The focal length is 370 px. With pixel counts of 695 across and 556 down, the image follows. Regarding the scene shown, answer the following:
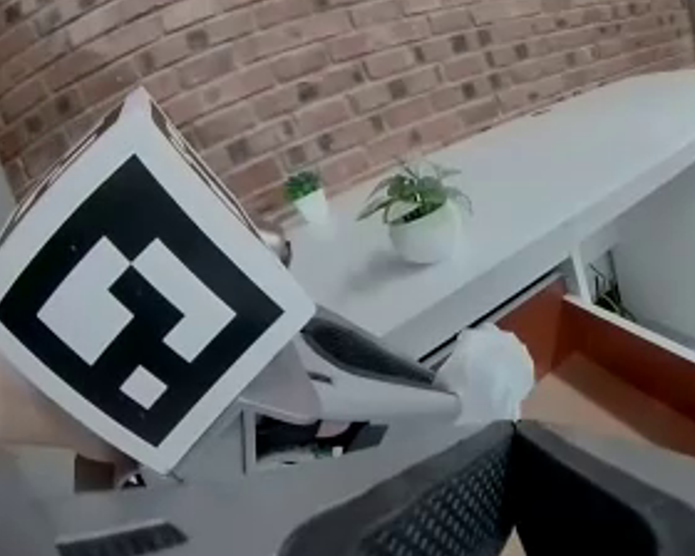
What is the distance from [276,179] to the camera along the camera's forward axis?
824mm

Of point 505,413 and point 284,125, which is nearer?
point 505,413

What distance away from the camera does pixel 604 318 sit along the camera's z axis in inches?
13.77

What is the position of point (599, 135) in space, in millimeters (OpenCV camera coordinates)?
(358, -215, 440)

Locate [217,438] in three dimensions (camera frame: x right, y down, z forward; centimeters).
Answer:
(-3.8, 4.4, 11.0)

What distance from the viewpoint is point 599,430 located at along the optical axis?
34.3cm

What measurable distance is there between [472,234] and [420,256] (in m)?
0.065

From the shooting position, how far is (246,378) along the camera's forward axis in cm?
10.1

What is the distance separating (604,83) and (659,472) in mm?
1280

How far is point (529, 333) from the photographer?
41.9cm

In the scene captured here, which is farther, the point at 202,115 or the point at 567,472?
the point at 202,115

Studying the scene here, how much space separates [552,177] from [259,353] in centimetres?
39.2

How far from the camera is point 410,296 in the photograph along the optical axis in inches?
11.50

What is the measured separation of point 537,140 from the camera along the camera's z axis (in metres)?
0.560

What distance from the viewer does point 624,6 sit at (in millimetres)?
809

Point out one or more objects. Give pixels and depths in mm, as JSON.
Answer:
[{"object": "drawer", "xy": [634, 376], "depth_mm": 341}]

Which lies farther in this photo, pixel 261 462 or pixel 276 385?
pixel 261 462

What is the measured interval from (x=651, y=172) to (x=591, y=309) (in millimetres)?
227
